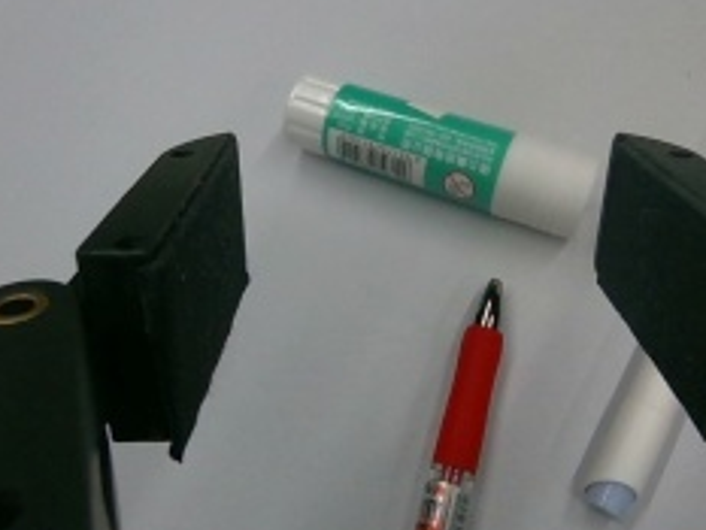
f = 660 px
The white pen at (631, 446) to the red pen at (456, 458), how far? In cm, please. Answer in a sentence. The distance separating the white pen at (631, 446) and the red pen at (456, 458) is roughly 4 cm.
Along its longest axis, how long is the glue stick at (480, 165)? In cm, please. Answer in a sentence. Physically, the glue stick at (480, 165) is about 10 cm in length.
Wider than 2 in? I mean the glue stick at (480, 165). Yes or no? no
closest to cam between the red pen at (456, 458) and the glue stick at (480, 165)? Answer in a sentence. Comparing how far the red pen at (456, 458) and the glue stick at (480, 165) are from the camera, the nearer is the red pen.
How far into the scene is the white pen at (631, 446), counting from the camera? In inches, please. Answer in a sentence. Measured from the camera, the white pen at (631, 446) is 6 in away.
